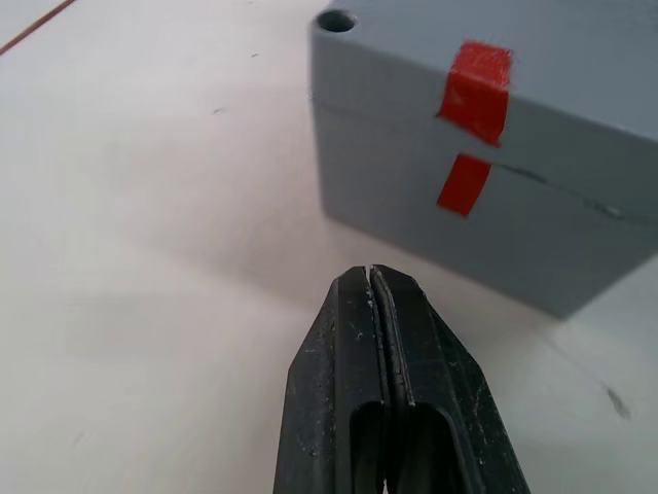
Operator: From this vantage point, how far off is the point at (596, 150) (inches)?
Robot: The depth is 2.7 in.
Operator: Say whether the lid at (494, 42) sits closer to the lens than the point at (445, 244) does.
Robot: yes
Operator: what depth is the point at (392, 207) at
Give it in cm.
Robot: About 10.5 cm.
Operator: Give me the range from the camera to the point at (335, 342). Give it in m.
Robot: It's about 0.066 m away.
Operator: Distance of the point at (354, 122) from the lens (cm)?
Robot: The camera is 8.8 cm from the point at (354, 122).
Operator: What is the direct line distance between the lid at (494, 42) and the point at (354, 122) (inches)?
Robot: 1.2 in or so.
